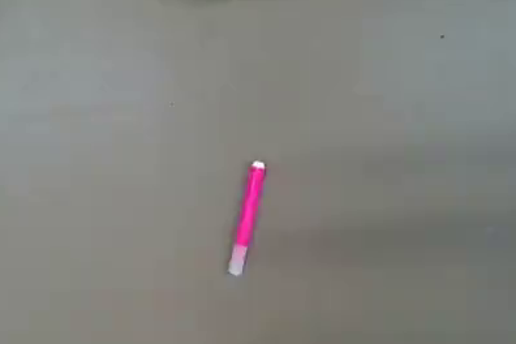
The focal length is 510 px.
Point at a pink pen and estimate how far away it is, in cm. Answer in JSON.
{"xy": [257, 170], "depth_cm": 56.0}
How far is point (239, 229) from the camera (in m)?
0.574
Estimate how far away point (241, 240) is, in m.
0.574
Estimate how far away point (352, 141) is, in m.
0.561
